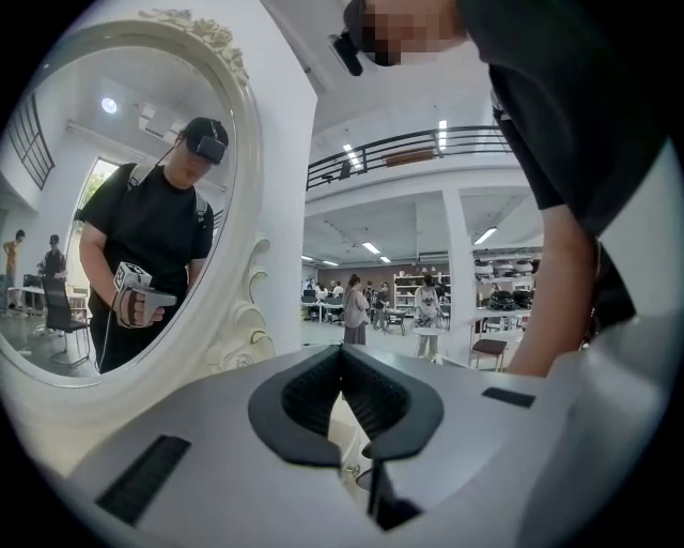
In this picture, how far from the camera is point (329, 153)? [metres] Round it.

3.74 m

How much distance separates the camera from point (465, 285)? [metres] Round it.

1.59 m

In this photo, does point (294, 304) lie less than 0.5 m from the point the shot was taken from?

Yes

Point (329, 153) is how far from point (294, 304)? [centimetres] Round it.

466 cm

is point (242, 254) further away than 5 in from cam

Yes

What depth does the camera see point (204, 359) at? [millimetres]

170 mm

